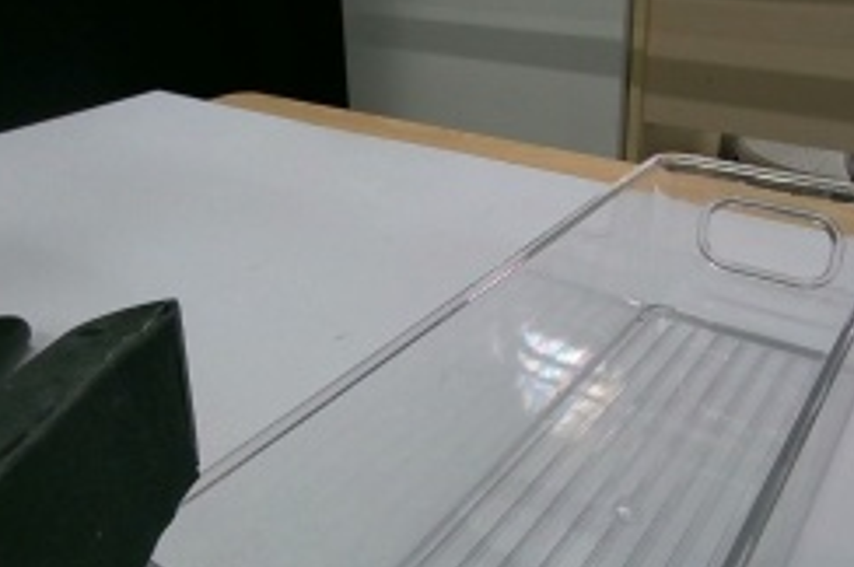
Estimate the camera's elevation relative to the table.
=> The lens's height over the table is 7 in.
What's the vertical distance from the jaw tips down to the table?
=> The fingertips are 5 in off the table.
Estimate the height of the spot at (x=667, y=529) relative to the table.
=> Measured up from the table, the spot at (x=667, y=529) is at 0 in.
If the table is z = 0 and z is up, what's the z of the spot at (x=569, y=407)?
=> Measured up from the table, the spot at (x=569, y=407) is at 0 in.
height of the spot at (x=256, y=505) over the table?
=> Measured up from the table, the spot at (x=256, y=505) is at 2 in.
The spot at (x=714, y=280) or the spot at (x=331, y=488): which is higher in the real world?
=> Of the spot at (x=714, y=280) and the spot at (x=331, y=488), the spot at (x=331, y=488) is higher.
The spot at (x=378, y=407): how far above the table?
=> Measured up from the table, the spot at (x=378, y=407) is at 2 in.
